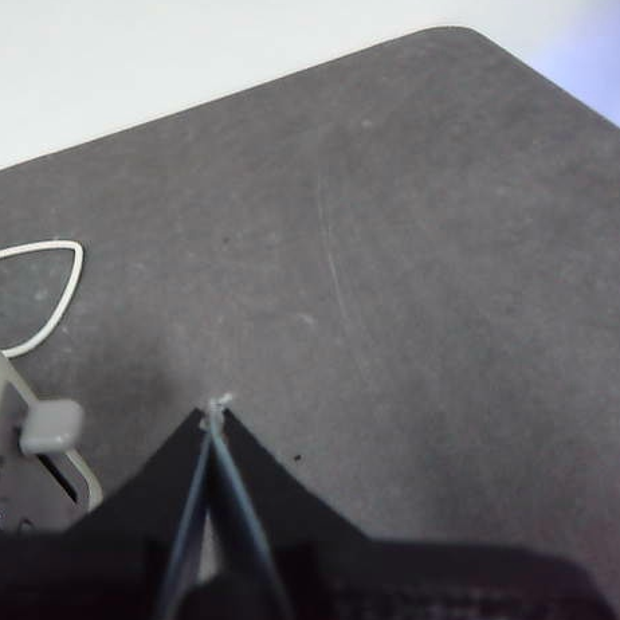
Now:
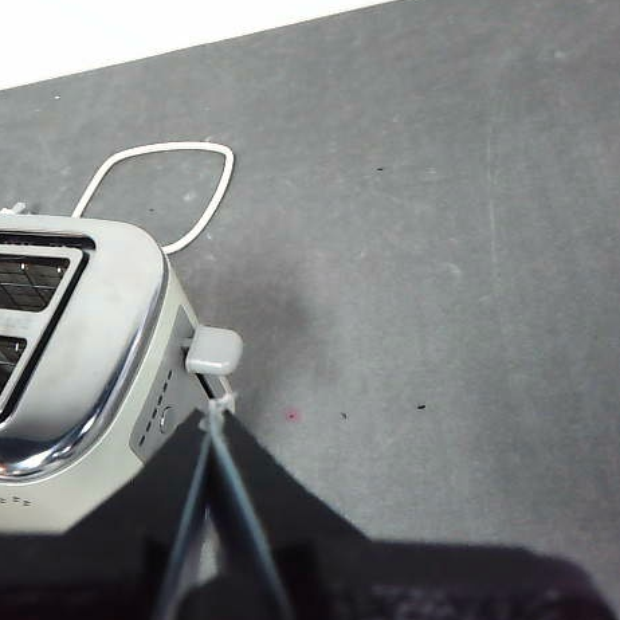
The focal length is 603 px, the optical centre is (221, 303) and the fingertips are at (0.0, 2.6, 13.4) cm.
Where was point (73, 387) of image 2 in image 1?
out of view
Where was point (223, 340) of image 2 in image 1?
[63, 412]
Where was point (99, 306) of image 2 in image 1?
out of view
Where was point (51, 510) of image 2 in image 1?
out of view
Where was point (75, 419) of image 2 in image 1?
out of view
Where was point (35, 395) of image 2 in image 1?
out of view
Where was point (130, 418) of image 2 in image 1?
out of view
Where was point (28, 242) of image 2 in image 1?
out of view
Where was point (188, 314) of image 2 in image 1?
[21, 391]
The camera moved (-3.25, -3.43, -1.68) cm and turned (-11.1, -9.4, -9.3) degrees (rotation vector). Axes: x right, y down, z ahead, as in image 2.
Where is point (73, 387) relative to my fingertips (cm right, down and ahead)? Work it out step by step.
Match in image 1: out of view, so can't triangulate
Estimated depth: about 27.4 cm
Right of the camera = (x - centre x) * depth / focal length = (73 - 221) * 27.4 / 603 = -6.7 cm
Down from the camera = (y - centre y) * depth / focal length = (387 - 303) * 27.4 / 603 = 3.8 cm
From the fingertips = (right, down, depth) - fingertips = (-6.7, 3.8, 27.4) - (0.0, 2.6, 13.4) = (-6.7, 1.2, 14.0) cm
Between the fingers? no
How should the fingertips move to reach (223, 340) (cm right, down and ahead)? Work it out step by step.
Match in image 1: (63, 412)
Lens distortion: small
With the camera's turn undone = (63, 412) rotated by (11.1, 9.4, 9.3) degrees = (161, 275)
Disparity in y = 275 - 340 = -65 px
Pixels from centre = 275 - 303 = -28 px
Depth = (focal length * move down - pixels from centre * move ahead) / disparity = (603 * (-3.43) - (-28) * (-1.68)) / (-65) = (-2068.29 - 47.04) / (-65) = -2115.33 / (-65) = 32.5 cm
Right of the camera = (x - centre x) * depth / focal length = (223 - 221) * 32.5 / 603 = 0.1 cm
Down from the camera = (y - centre y) * depth / focal length = (340 - 303) * 32.5 / 603 = 2.0 cm
From the fingertips = (right, down, depth) - fingertips = (0.1, 2.0, 32.5) - (0.0, 2.6, 13.4) = (0.1, -0.6, 19.1) cm
Between the fingers? no
